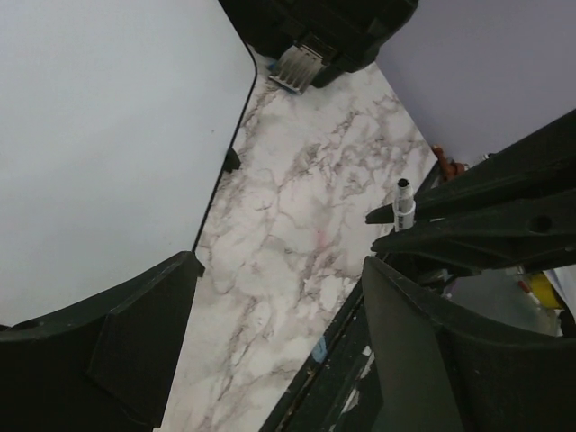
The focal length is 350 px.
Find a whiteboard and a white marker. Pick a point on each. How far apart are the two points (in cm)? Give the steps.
Whiteboard: pixel (124, 94), depth ≈ 31.8 cm
White marker: pixel (405, 204), depth ≈ 15.4 cm
Difference across the image ≈ 22.8 cm
Depth difference = 31.8 − 15.4 = 16.4 cm
Total distance = √(difference across the image² + depth difference²) = √(22.8² + 16.4²) = 28.1 cm
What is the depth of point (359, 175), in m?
0.64
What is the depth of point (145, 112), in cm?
33.9
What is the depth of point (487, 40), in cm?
65.5
